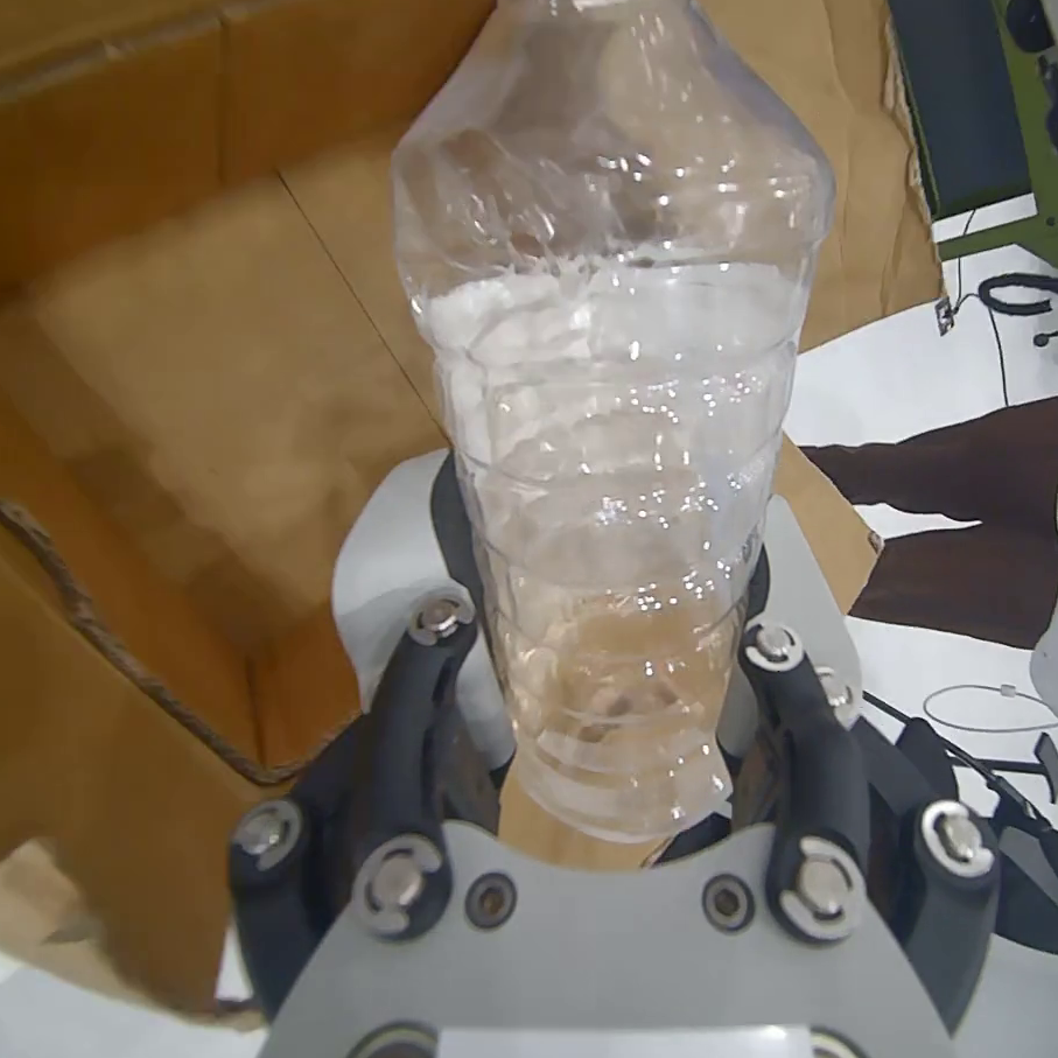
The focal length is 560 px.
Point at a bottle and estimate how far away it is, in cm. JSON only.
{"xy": [615, 209], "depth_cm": 7.1}
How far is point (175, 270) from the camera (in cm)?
29.0
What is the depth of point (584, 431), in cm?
8.7
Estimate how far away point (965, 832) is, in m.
0.069
